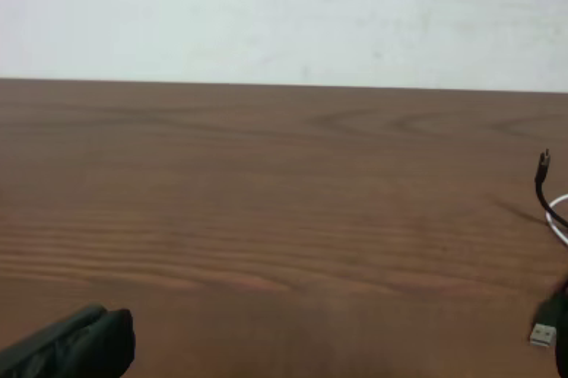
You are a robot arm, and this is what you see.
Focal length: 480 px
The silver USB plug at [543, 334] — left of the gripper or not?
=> No.
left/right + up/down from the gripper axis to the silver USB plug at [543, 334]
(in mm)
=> 121mm right, 152mm down.
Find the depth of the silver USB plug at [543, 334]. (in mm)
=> 293mm.
